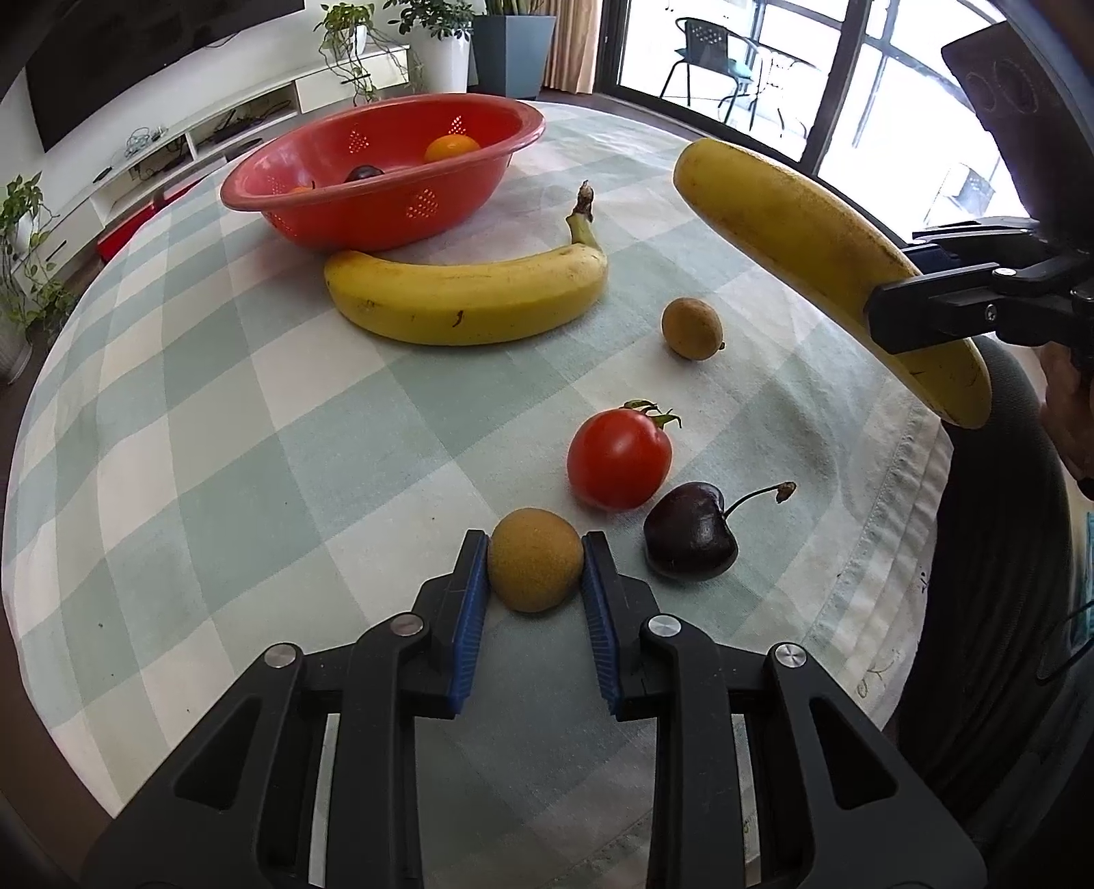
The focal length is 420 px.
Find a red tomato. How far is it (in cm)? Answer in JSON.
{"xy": [621, 452], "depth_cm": 12.1}
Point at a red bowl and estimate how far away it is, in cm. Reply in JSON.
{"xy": [419, 199], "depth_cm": 17.2}
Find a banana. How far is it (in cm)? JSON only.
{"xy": [507, 301], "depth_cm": 15.5}
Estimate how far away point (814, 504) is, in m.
0.14
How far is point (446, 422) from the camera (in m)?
0.15
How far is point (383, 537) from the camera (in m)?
0.13
